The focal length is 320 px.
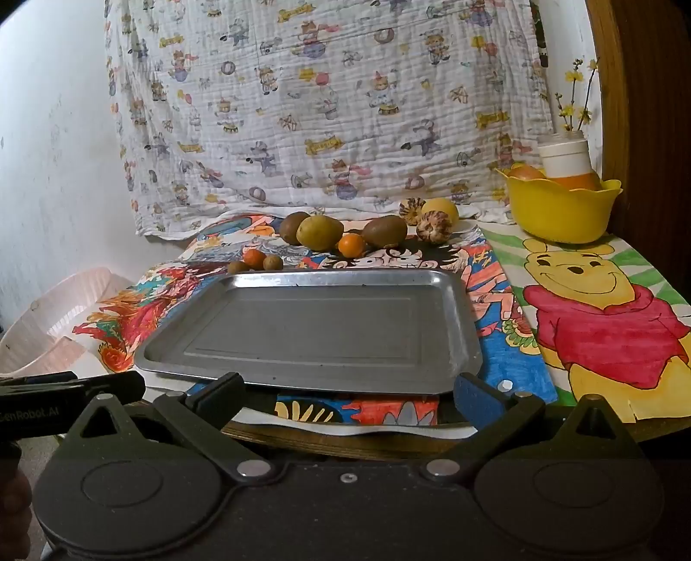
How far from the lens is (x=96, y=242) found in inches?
33.07

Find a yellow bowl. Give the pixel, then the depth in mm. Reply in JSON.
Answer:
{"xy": [561, 207], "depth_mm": 362}

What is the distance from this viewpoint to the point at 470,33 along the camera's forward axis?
1.276ft

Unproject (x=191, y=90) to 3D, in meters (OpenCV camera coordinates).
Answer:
(-0.343, -0.449, 0.536)

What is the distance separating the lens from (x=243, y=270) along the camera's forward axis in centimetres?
41.7

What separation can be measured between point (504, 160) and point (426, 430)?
517 millimetres

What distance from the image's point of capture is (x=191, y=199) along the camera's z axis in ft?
2.17

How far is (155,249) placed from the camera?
2.577 feet

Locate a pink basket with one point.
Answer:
(47,327)

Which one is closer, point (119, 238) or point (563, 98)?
point (563, 98)

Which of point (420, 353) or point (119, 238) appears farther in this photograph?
point (119, 238)

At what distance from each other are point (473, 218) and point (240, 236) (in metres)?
0.43

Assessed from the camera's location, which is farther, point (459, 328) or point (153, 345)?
point (153, 345)

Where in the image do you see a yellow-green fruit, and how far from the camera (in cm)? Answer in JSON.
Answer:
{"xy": [319, 233], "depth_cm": 46.1}

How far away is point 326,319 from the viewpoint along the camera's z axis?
0.32 metres

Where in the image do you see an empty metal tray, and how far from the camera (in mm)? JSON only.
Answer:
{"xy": [319, 327], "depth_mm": 304}

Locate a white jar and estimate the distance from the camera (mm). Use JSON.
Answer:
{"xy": [564, 157], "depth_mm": 343}

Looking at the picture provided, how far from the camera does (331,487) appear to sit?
50mm

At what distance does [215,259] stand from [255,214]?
17.0 centimetres

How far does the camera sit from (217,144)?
58.6 centimetres

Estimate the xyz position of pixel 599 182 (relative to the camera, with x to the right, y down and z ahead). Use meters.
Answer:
(0.379, -0.173, 0.358)

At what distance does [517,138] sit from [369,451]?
568 mm
